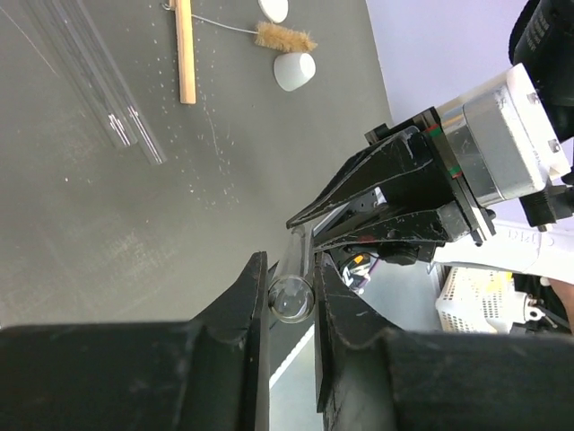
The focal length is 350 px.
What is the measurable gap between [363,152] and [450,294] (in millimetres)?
719

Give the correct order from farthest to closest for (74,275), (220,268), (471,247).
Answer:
(471,247)
(220,268)
(74,275)

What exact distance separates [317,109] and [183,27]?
0.23 meters

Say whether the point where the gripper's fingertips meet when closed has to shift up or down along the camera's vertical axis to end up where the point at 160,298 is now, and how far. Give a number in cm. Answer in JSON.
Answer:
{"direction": "down", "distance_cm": 5.8}

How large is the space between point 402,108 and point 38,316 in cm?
68.7

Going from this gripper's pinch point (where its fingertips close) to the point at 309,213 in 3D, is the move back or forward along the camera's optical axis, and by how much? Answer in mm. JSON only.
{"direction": "forward", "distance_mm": 102}

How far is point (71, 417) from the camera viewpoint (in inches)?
1.16

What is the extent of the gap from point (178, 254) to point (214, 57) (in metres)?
0.21

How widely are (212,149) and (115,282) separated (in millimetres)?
160

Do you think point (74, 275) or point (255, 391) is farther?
point (74, 275)

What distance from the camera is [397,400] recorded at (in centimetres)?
3.1

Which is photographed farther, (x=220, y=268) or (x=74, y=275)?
(x=220, y=268)

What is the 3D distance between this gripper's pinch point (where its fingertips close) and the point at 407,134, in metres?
0.09

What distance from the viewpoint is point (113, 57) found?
0.956 feet

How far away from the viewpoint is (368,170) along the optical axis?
21.6 cm

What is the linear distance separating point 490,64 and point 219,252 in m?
0.56

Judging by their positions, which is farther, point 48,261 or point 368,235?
point 48,261

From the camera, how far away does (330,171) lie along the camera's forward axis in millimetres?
527

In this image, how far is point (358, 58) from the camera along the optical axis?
0.58m

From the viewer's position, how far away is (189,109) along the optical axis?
1.138 ft

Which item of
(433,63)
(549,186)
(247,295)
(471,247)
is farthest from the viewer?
(433,63)

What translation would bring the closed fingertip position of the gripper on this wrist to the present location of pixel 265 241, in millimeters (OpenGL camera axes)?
(-33, -11, -279)

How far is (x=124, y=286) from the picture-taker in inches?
11.92

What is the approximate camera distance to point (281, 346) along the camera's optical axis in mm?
445

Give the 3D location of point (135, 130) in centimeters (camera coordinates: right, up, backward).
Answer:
(-13.7, 7.5, -30.8)

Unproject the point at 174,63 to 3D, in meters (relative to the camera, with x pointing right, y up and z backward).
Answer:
(-0.112, 0.146, -0.333)

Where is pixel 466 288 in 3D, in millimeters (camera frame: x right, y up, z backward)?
(422, -175, -839)
